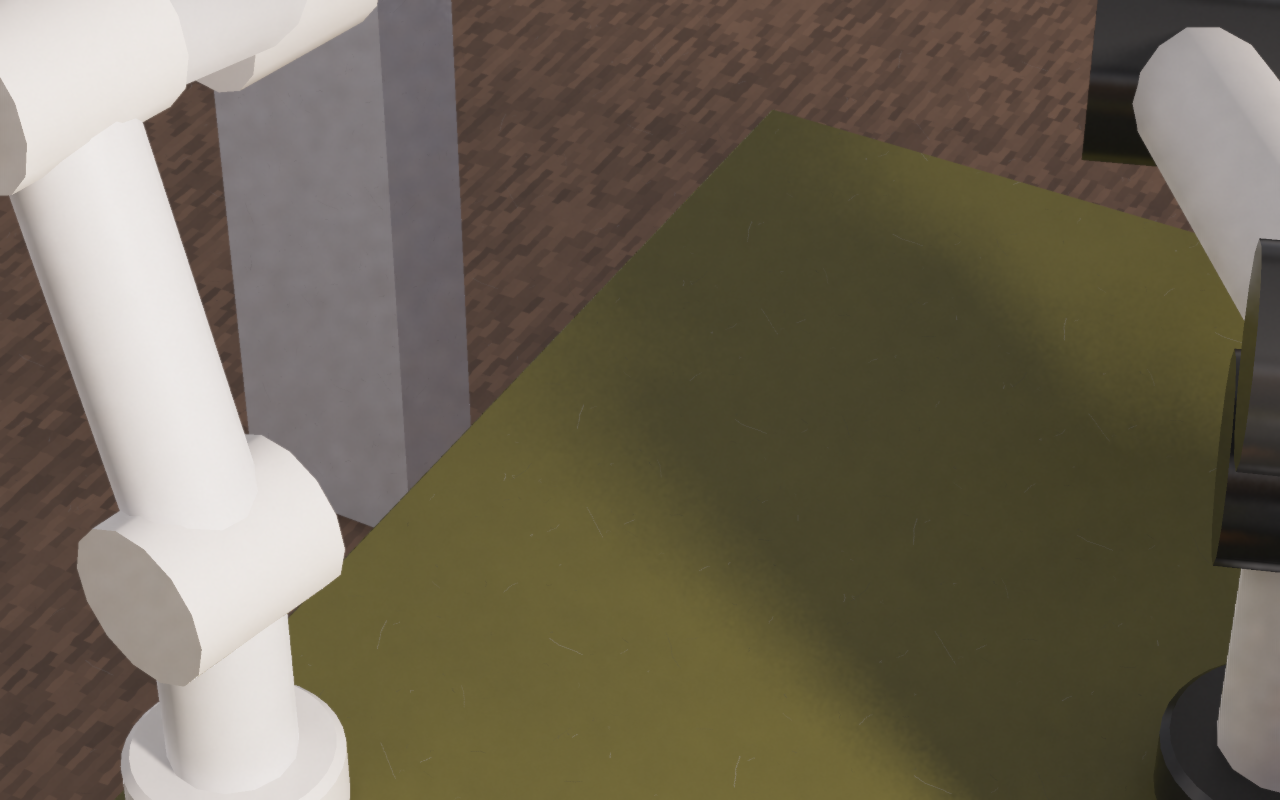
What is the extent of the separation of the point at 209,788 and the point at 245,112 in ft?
3.98

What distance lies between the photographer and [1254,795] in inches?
52.40

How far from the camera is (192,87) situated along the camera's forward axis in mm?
3241

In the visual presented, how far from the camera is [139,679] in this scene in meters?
2.54

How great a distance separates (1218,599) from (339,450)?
1279mm

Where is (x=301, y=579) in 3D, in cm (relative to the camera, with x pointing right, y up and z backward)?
(-13.9, -7.4, -127.9)

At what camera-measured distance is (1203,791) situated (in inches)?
52.48

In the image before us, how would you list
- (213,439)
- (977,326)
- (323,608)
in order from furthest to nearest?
(977,326)
(323,608)
(213,439)

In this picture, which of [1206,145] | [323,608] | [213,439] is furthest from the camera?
[323,608]

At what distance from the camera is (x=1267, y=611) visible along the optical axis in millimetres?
1283

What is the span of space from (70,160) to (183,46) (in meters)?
0.06

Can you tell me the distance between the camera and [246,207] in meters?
2.53

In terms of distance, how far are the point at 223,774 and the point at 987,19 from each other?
216.8 cm

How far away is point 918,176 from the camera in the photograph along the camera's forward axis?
1766 mm

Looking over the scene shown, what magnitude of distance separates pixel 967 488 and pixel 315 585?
393 mm

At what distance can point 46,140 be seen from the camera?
115.7 centimetres

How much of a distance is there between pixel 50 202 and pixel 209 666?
20.4 centimetres

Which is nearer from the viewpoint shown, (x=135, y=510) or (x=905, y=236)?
(x=135, y=510)

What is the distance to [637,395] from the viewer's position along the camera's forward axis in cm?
160.8

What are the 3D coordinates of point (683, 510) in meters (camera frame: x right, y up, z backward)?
(0.021, -0.054, -1.535)

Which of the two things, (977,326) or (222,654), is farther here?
(977,326)

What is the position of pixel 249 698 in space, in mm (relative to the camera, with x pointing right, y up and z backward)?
(-163, -125, -1304)
